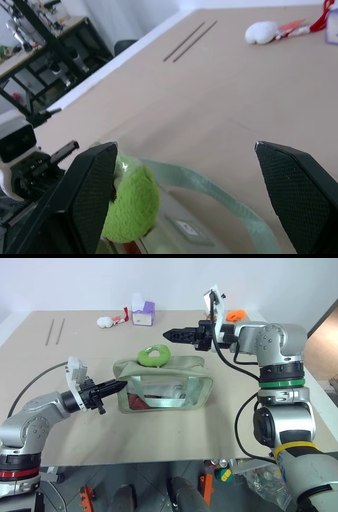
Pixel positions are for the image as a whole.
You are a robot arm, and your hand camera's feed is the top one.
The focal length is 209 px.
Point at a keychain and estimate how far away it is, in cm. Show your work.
Location: (130, 203)
Endpoints: (125, 242), (142, 162)
Apparent size = √((142 − 125)² + (242 − 162)²) = 82 px
Actual size ≈ 4.3 cm
Distance = focal length × actual size ÷ apparent size = 209 × 4.3 ÷ 82 = 11.0 cm
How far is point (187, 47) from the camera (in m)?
0.600
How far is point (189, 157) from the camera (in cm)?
33.3
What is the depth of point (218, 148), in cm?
32.1
